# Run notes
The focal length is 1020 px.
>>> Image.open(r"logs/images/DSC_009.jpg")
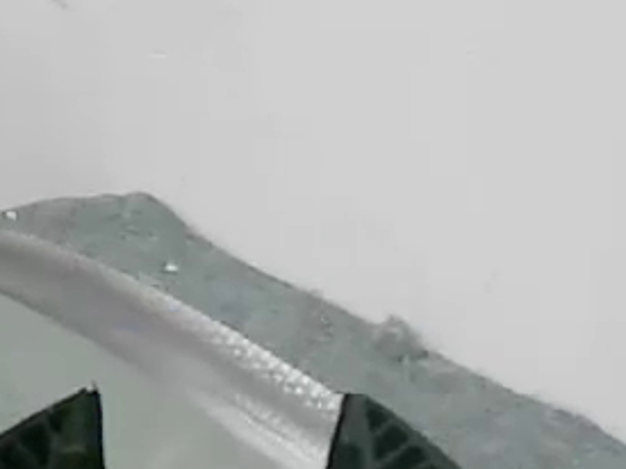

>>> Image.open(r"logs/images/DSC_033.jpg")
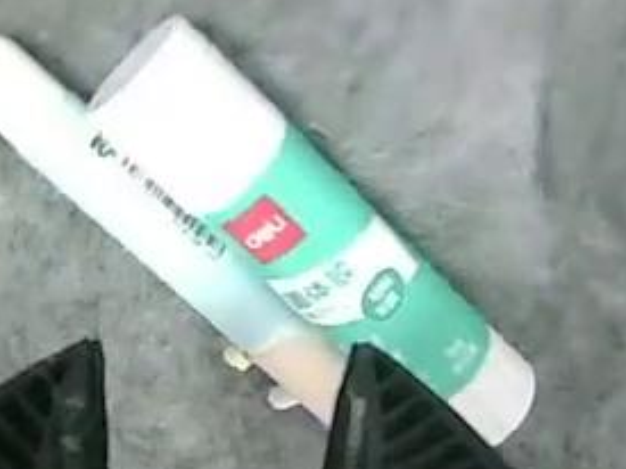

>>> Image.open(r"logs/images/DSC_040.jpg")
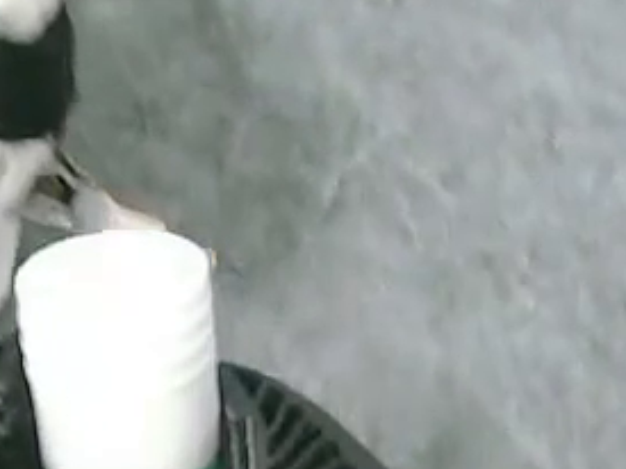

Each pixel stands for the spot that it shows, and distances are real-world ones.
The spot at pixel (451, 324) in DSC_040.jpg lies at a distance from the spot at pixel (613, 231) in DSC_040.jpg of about 63 mm.
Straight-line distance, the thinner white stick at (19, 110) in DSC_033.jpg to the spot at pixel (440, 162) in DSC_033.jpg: 65 mm.
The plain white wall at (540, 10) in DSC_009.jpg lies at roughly 485 mm from the camera.
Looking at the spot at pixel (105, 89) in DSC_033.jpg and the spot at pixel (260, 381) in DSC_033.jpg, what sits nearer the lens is the spot at pixel (105, 89) in DSC_033.jpg.
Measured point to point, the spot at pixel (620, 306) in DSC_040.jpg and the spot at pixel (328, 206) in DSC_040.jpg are 88 mm apart.
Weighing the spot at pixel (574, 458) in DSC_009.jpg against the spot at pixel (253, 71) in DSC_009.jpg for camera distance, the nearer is the spot at pixel (574, 458) in DSC_009.jpg.
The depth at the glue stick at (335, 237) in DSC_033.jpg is 149 mm.
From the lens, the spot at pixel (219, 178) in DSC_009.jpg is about 650 mm away.
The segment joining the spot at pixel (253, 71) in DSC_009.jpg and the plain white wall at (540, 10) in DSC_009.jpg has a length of 194 mm.
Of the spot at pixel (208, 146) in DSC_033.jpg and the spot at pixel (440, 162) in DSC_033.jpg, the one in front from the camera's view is the spot at pixel (208, 146) in DSC_033.jpg.
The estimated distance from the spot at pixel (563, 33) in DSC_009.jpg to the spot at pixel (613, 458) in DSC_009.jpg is 188 mm.
